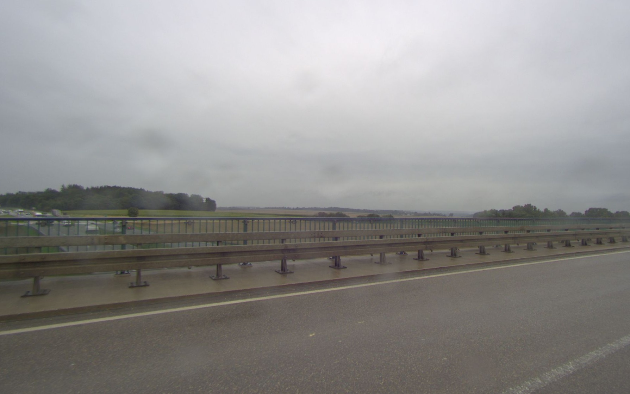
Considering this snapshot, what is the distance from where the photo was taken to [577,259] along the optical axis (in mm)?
9391

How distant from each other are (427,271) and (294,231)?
3.05m

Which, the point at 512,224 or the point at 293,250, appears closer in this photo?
the point at 293,250

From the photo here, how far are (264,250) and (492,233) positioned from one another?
737 cm

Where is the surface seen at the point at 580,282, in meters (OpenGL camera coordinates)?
(5.10, -1.57, -6.50)

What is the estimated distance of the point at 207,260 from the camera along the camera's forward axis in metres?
6.14

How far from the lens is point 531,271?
25.3 feet

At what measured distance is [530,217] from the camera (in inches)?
530

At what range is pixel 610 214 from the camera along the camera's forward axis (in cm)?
1716

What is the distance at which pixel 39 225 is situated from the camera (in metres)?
5.91

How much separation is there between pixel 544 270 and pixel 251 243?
21.9 feet

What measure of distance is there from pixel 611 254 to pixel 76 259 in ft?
44.2

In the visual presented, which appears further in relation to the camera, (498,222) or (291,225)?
(498,222)

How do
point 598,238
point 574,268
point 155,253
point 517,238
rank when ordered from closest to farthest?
point 155,253
point 574,268
point 517,238
point 598,238

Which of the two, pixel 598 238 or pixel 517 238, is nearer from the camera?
pixel 517 238

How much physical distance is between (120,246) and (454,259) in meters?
7.56

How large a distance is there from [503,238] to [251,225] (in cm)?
791

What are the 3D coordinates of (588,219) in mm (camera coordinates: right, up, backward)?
(12785, -1020, -15882)

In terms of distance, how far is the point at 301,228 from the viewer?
7308 mm

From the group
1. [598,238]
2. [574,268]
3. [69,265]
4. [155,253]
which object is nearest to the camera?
[69,265]

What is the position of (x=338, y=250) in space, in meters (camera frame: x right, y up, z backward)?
(0.51, -1.11, -7.52)

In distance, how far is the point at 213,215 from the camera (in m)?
7.39

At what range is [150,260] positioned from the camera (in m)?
5.64
